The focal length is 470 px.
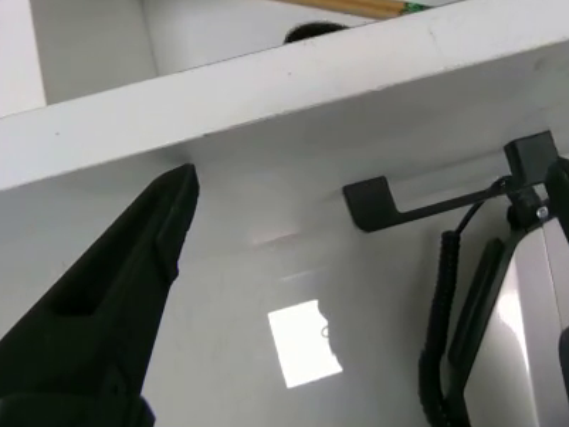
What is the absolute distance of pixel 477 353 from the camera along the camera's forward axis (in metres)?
0.376

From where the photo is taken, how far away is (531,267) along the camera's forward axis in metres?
0.367

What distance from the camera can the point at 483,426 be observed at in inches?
14.83

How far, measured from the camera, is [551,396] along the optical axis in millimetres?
353

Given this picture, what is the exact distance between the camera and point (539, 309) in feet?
1.192

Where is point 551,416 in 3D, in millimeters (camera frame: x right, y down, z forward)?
(215, 165, 351)

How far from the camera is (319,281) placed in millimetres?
617

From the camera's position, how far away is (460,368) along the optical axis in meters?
0.388

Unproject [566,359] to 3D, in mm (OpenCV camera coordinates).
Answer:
(238, 124, 365)

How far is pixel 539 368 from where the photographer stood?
0.357 metres

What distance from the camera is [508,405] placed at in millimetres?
361
